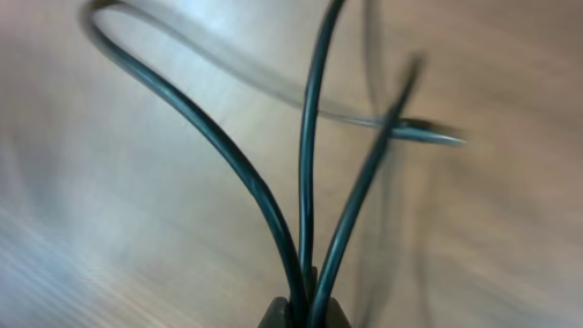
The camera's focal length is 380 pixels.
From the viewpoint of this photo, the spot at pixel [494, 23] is 23.0 centimetres away.
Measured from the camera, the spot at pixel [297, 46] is 26.0 centimetres away.
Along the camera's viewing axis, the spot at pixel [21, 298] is 31.3 centimetres out.
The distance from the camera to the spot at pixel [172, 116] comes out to 28.1 centimetres.
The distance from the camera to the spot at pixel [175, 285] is 27.9 centimetres.
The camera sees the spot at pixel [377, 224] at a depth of 24.5 centimetres.
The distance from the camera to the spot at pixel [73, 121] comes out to 30.1 centimetres.
